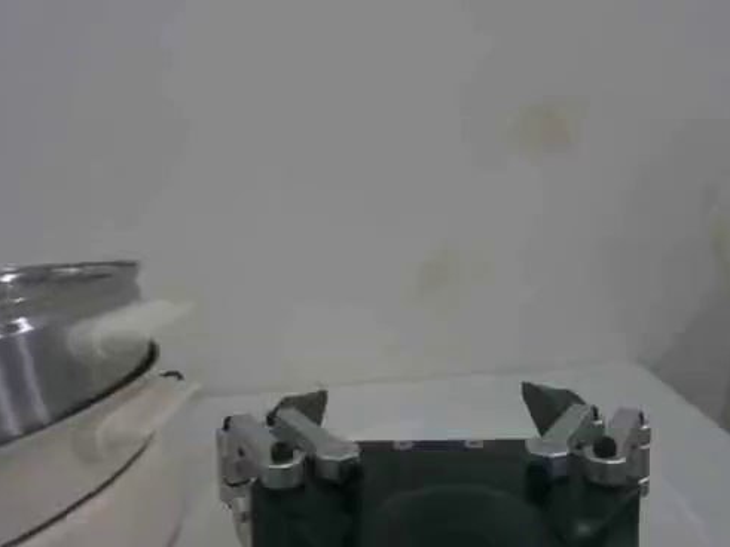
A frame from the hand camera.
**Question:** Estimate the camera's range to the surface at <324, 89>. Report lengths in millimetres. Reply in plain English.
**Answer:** Somewhere near 598 millimetres.

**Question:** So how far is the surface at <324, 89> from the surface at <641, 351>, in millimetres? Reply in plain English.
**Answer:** Just about 536 millimetres.

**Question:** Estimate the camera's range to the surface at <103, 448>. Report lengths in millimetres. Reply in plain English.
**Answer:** 306 millimetres.

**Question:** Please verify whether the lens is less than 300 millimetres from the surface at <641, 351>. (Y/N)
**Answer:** N

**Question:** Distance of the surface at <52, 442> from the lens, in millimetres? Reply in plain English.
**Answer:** Roughly 288 millimetres from the viewpoint.

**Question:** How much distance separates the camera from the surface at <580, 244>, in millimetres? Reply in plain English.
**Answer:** Somewhere near 605 millimetres.

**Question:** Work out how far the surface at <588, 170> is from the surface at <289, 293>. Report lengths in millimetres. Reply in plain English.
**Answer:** Roughly 413 millimetres.

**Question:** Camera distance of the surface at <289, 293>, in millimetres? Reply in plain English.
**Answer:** About 648 millimetres from the camera.

